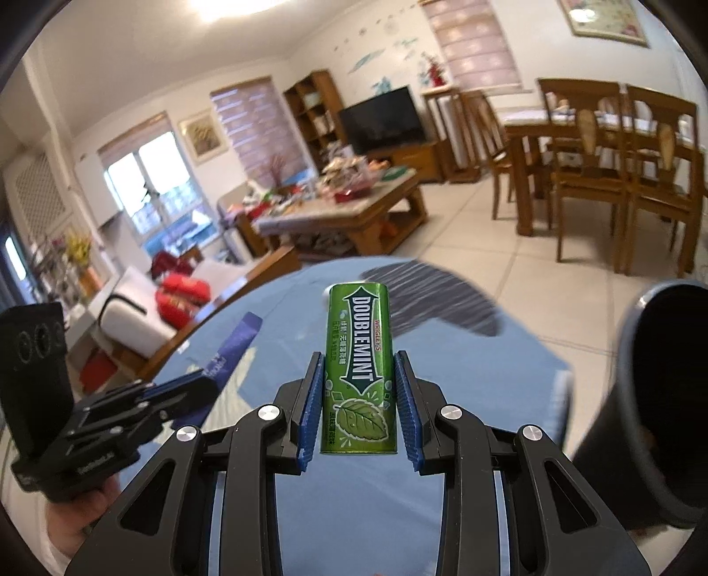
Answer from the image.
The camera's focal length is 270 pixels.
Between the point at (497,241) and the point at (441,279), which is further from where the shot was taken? point at (497,241)
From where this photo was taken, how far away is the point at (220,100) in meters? 2.81
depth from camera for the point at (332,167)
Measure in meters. 2.24
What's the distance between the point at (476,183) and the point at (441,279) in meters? 2.80
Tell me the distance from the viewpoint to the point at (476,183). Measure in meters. 2.57
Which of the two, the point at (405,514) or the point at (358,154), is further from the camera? point at (358,154)
